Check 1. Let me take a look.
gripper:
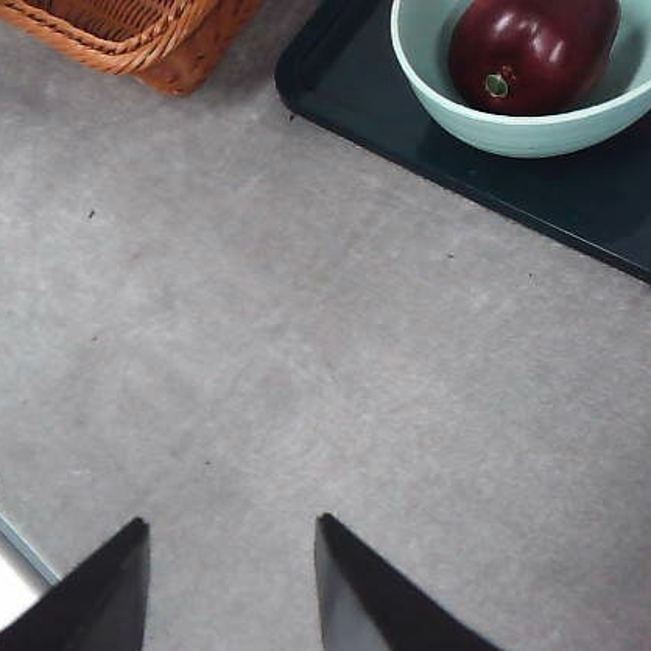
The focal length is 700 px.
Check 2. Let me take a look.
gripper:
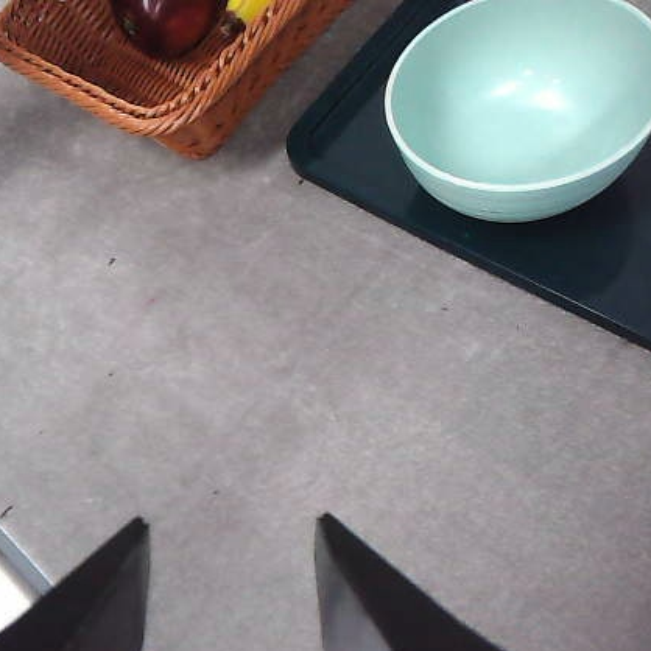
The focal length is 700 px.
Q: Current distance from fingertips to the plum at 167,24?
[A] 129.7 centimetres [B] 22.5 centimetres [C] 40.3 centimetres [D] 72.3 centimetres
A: C
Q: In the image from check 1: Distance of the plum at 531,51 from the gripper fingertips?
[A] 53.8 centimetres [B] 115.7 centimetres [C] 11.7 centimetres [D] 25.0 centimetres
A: D
